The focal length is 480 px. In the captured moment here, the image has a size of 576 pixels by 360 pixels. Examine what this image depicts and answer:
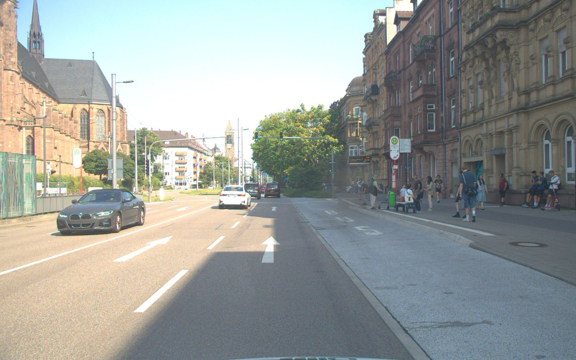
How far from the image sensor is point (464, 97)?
33.5 m

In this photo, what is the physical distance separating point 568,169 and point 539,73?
4.89m

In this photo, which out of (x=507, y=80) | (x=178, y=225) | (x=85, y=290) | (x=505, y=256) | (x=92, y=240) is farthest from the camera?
(x=507, y=80)

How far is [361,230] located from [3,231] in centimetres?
1352

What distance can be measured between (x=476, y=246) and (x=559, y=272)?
10.7ft

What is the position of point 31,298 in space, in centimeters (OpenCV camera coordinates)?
(-347, 153, 643)

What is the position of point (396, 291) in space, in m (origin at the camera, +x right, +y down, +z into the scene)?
(1.49, 1.55, 6.93)

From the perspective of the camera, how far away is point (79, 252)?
11.1m

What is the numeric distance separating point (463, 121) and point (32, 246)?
2885cm

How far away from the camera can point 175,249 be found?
11.5 meters

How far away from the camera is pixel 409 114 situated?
47283mm

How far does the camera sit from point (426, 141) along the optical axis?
38.2 metres

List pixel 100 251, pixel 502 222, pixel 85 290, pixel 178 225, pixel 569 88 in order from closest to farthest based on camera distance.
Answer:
1. pixel 85 290
2. pixel 100 251
3. pixel 502 222
4. pixel 178 225
5. pixel 569 88

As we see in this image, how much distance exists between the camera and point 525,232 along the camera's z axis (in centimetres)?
1234

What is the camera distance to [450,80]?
35957 millimetres

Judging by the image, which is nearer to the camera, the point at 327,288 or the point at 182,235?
the point at 327,288

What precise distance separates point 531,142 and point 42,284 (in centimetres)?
2380

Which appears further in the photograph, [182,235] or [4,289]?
[182,235]

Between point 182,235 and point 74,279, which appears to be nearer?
point 74,279

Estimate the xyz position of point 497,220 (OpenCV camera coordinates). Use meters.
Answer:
(7.22, 1.46, 17.05)

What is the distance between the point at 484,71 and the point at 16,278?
27876 millimetres

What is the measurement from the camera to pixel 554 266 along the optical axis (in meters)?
7.93

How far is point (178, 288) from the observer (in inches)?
280
